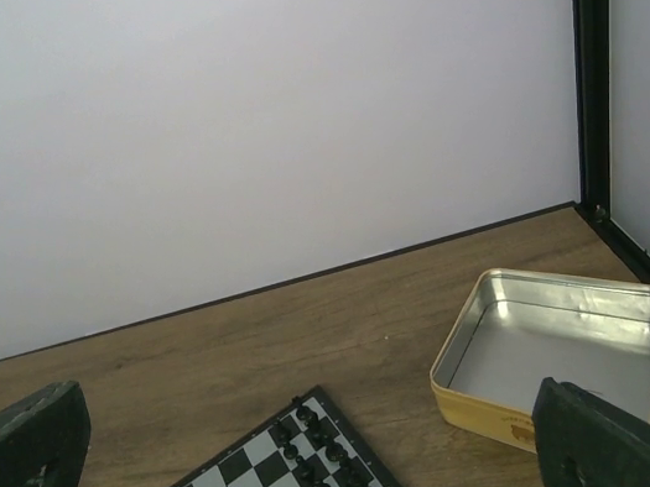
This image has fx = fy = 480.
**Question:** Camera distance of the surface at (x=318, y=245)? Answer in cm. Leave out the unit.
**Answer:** 79.1

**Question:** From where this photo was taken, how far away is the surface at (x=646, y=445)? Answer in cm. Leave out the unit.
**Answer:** 7.0

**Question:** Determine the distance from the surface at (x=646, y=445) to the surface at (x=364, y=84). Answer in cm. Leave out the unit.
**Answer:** 63.3

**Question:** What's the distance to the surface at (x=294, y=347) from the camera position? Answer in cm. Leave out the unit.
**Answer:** 66.0

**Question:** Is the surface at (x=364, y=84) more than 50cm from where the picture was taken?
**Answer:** Yes.

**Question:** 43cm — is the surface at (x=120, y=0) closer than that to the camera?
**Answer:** No.

